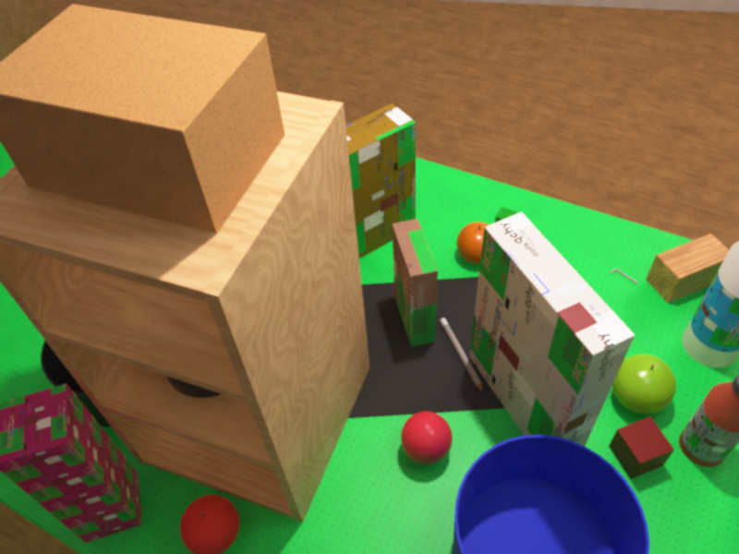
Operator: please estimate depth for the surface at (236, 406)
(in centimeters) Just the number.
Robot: 74.8
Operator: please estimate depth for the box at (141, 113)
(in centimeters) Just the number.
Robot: 44.8
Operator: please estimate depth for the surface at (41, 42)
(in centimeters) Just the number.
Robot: 51.5
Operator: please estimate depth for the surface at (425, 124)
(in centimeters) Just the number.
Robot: 254.9
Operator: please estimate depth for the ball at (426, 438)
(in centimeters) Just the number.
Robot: 81.8
